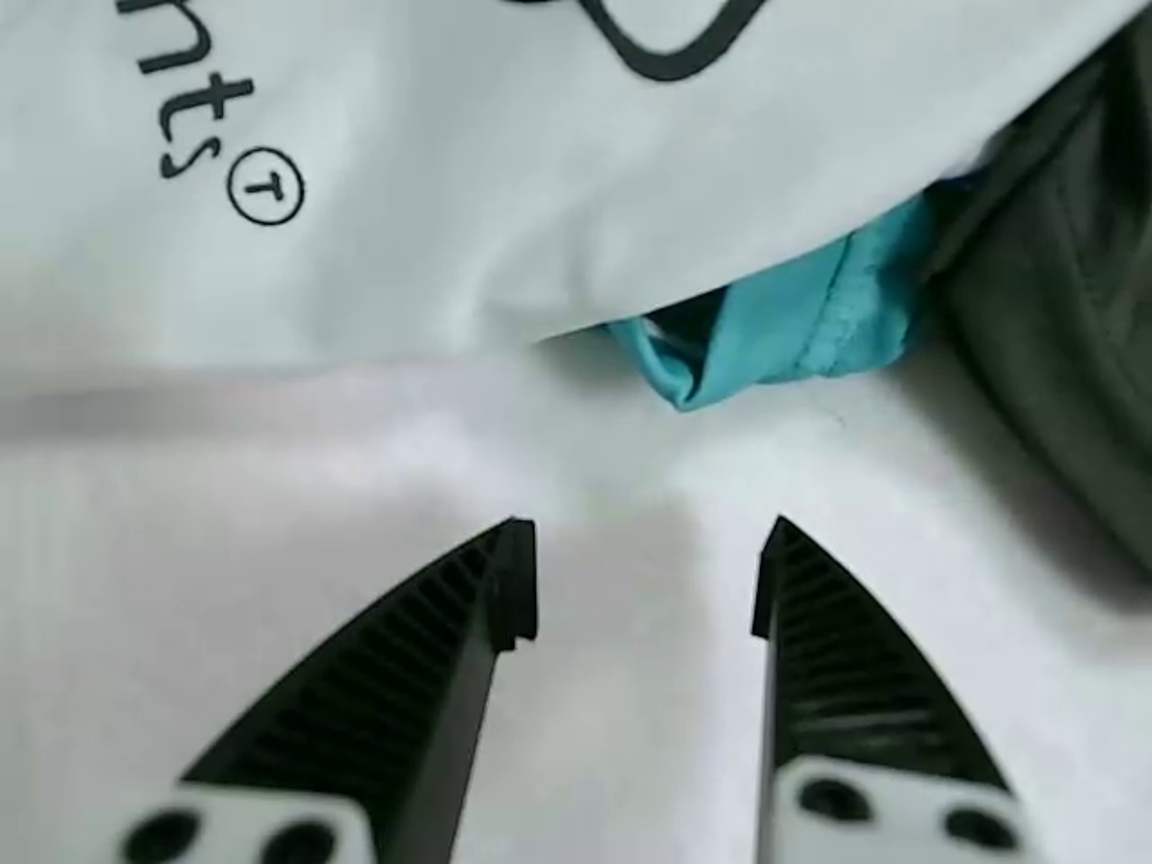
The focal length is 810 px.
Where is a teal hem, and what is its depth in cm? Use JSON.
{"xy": [774, 324], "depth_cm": 14.4}
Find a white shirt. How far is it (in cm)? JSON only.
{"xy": [542, 162], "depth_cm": 13.7}
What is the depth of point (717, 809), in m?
0.136
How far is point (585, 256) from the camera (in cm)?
14.2
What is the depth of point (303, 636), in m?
0.142
